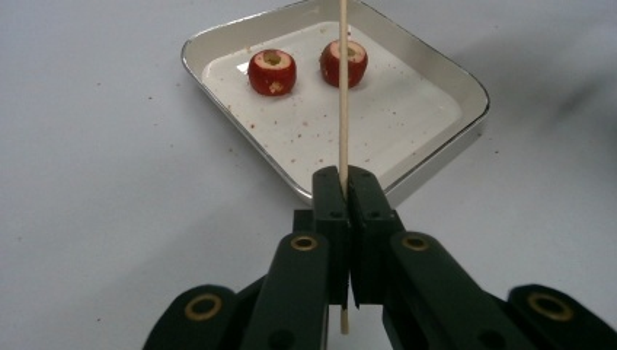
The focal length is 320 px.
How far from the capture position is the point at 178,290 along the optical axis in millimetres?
126

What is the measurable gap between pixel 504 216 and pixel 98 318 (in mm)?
192

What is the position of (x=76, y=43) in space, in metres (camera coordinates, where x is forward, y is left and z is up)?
(0.203, 0.151, 0.086)

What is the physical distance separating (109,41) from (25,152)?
0.312 ft

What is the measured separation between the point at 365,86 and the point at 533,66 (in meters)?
0.16

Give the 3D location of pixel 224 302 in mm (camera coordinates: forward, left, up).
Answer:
(53, 14, -21)

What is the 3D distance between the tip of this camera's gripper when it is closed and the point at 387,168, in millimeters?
69

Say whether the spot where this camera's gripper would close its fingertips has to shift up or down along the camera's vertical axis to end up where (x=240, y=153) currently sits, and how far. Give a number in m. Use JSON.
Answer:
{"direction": "up", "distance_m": 0.019}

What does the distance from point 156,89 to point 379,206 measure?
0.553ft

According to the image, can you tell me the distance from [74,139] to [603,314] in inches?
10.51

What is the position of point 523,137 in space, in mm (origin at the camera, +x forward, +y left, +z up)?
(206, -141, 25)

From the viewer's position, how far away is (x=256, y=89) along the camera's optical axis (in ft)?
0.62

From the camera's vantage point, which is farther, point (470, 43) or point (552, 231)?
point (470, 43)

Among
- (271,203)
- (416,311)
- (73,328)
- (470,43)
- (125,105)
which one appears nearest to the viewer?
(416,311)

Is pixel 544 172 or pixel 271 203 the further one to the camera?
pixel 544 172

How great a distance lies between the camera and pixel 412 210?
162 mm

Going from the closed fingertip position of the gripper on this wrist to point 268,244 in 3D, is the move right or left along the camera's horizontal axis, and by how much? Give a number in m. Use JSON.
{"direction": "left", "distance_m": 0.028}

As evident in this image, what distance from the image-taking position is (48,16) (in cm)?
21.4

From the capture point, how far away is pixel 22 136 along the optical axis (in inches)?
6.22

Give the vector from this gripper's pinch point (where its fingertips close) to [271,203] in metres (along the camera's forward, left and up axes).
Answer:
(0.041, 0.028, -0.006)

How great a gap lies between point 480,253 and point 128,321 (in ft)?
0.51

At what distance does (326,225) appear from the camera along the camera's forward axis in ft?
0.23

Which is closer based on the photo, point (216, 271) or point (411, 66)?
point (216, 271)

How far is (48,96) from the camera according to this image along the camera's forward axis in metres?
0.17

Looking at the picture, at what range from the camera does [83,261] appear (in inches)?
5.02

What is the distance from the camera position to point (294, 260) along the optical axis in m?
0.06

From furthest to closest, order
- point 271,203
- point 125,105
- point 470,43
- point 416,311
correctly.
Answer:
point 470,43 > point 125,105 > point 271,203 > point 416,311
